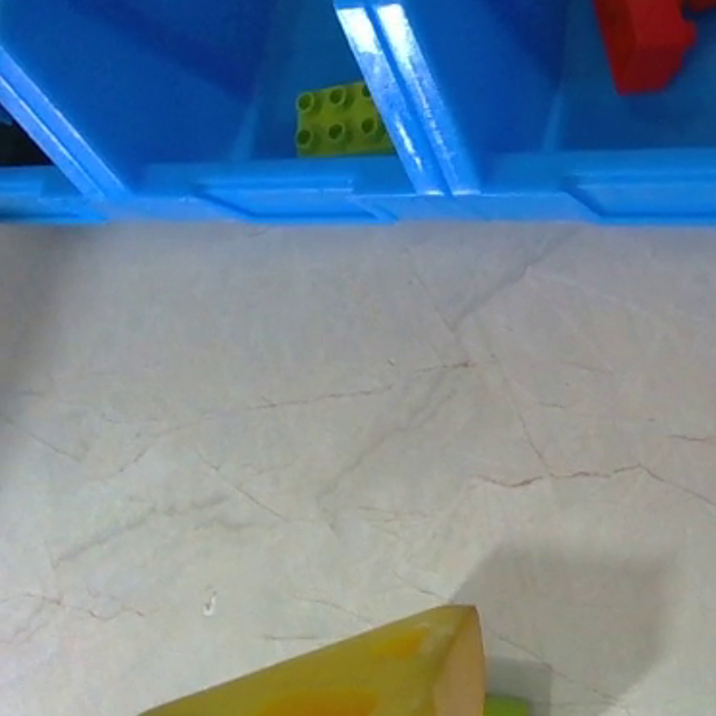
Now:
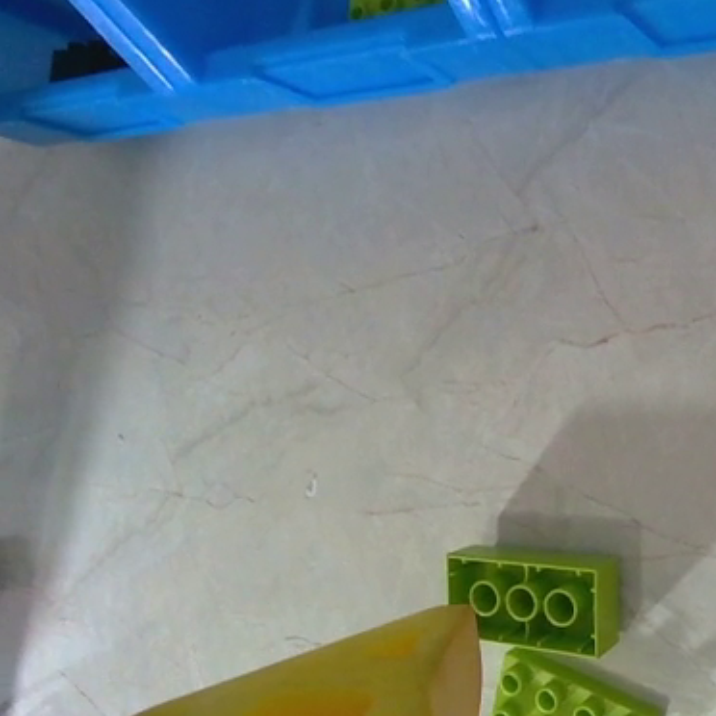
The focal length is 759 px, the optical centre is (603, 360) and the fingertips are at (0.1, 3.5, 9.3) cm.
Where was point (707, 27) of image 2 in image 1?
[645, 208]
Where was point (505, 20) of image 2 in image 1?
[454, 181]
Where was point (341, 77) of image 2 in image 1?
[283, 203]
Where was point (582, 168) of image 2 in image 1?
[517, 311]
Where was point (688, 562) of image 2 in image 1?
[596, 711]
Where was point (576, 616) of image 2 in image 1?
out of view
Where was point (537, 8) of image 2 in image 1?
[486, 176]
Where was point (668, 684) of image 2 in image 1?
out of view
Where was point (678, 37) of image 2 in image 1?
[618, 211]
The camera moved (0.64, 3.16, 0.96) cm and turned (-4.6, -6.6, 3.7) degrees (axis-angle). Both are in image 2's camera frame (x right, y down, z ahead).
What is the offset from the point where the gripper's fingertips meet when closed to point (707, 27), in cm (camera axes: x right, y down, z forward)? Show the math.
In image 1: (645, 208)
Lens distortion: small
Corrected for the turn = (645, 208) rotated by (4.6, 6.6, -3.7) degrees = (723, 136)
Shift in y = 136 − 27 = 109 px
Pixels from centre = 136 − 360 = -224 px
Depth = (focal length × move down − pixels from centre × move ahead) ÷ shift = (759 × 3.16 − (-224) × 0.96) ÷ 109 = (2398.44 − (-215.04)) ÷ 109 = 2613.48 ÷ 109 = 24.0 cm
Right of the camera = (x − centre x) × depth ÷ focal length = (707 − 603) × 24.0 ÷ 759 = 3.3 cm
Down from the camera = (y − centre y) × depth ÷ focal length = (27 − 360) × 24.0 ÷ 759 = -10.5 cm
From the fingertips = (right, down, depth) − fingertips = (3.3, -10.5, 24.0) − (0.1, 3.5, 9.3) = (3.2, -14.0, 14.7) cm
If I closed now, would that point be between the fingertips? no
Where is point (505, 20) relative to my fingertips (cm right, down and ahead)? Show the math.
In image 1: (454, 181)
Lens distortion: small
Corrected for the turn = (454, 181) rotated by (4.6, 6.6, -3.7) degrees = (528, 126)
Shift in y = 126 − 20 = 106 px
Pixels from centre = 126 − 360 = -234 px
Depth = (focal length × move down − pixels from centre × move ahead) ÷ shift = (759 × 3.16 − (-234) × 0.96) ÷ 106 = (2398.44 − (-224.64)) ÷ 106 = 2623.08 ÷ 106 = 24.7 cm
Right of the camera = (x − centre x) × depth ÷ focal length = (505 − 603) × 24.7 ÷ 759 = -3.2 cm
Down from the camera = (y − centre y) × depth ÷ focal length = (20 − 360) × 24.7 ÷ 759 = -11.1 cm
From the fingertips = (right, down, depth) − fingertips = (-3.2, -11.1, 24.7) − (0.1, 3.5, 9.3) = (-3.3, -14.6, 15.4) cm
If I closed now, would that point be between the fingertips? no
